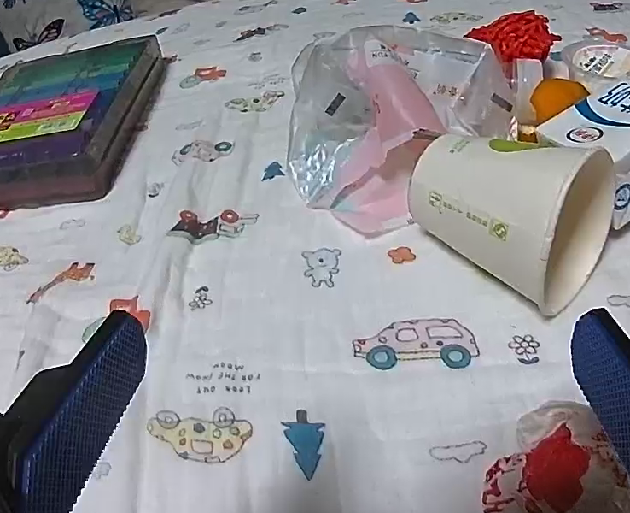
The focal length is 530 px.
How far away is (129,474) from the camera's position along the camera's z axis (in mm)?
212

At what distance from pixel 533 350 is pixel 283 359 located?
0.113 meters

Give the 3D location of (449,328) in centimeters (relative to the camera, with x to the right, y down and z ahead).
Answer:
(6.2, 3.5, 23.8)

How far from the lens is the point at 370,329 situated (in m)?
0.246

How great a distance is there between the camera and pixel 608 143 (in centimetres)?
22.6

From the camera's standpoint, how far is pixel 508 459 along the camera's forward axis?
0.526 ft

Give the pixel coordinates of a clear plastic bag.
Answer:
(380,107)

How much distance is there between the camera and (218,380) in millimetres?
241

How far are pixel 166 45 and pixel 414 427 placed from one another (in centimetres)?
49.9

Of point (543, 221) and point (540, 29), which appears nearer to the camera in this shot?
point (543, 221)

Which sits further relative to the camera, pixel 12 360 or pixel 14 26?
pixel 14 26

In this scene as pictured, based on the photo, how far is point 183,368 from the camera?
0.248m

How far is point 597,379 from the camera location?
0.315ft

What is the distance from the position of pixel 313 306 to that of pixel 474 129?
0.140m

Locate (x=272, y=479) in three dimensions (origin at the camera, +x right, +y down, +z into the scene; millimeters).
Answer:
(-18, 92, 203)

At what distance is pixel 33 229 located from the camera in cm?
35.3

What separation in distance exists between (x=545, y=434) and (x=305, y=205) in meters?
0.202

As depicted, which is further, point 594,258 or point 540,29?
point 540,29
